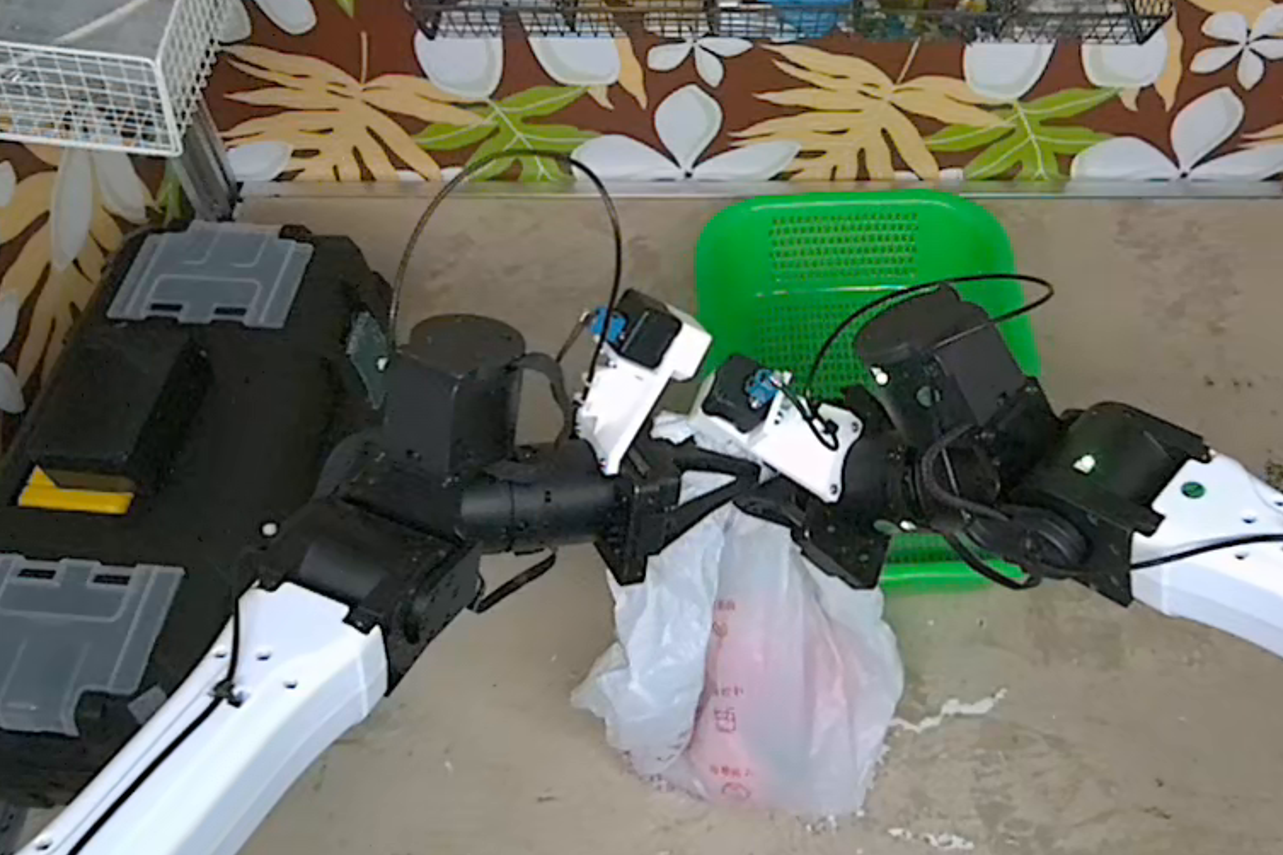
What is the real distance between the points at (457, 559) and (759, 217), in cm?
56.4
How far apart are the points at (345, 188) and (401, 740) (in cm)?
59.8
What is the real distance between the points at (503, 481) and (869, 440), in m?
0.199
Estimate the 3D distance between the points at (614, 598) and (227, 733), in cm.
29.3
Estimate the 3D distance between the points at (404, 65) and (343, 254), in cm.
27.3
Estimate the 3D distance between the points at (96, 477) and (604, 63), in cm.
57.1
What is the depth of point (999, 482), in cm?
59.8
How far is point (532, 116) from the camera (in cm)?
121.0
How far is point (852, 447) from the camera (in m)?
0.690
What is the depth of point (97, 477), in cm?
81.4
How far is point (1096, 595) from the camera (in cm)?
58.0
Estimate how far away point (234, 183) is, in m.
1.257
